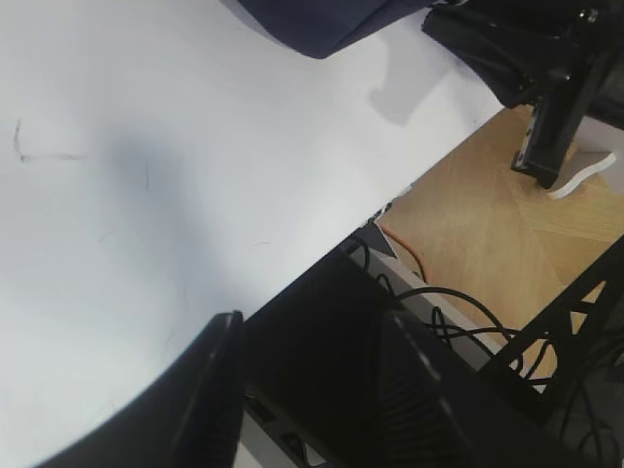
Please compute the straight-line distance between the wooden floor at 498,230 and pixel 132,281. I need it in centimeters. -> 129.9 cm.
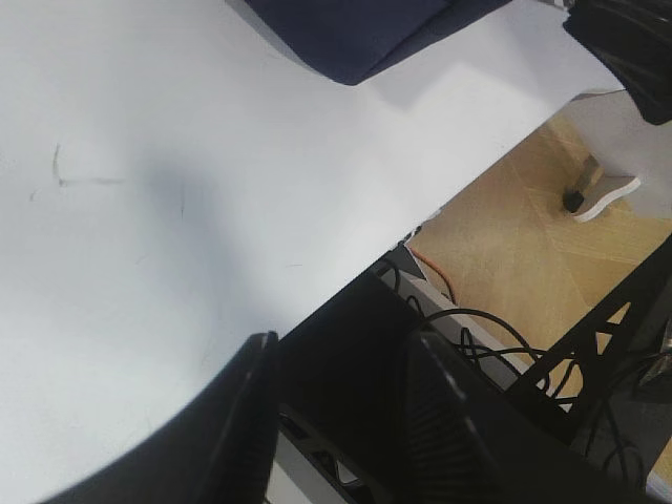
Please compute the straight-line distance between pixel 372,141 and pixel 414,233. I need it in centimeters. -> 7.7 cm.
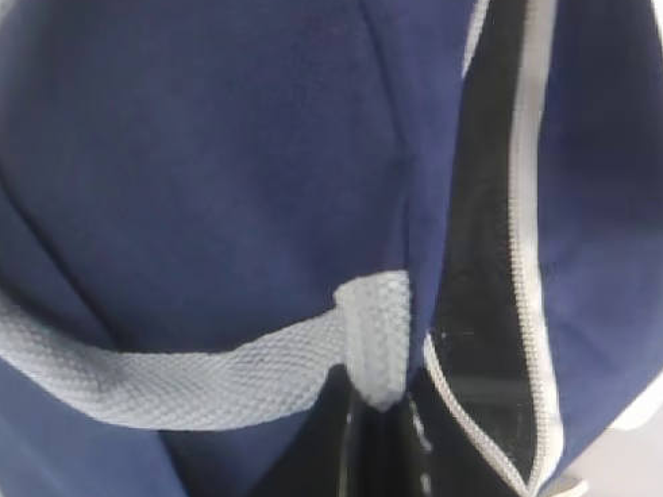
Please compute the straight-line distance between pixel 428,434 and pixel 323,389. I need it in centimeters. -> 2.1 cm.
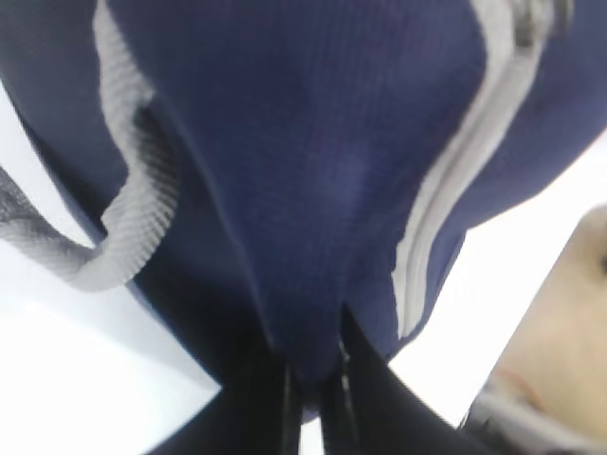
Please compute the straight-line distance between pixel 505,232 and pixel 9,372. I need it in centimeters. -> 31.1 cm.
